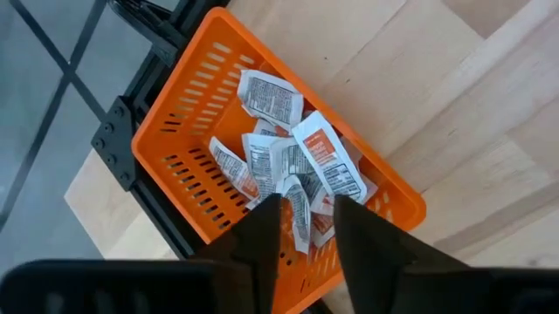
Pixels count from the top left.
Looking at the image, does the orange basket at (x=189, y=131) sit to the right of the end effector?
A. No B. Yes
A.
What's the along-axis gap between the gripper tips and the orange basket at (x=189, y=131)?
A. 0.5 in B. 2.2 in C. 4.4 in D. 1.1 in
C.
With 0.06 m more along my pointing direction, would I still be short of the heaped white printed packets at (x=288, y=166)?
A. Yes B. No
A.
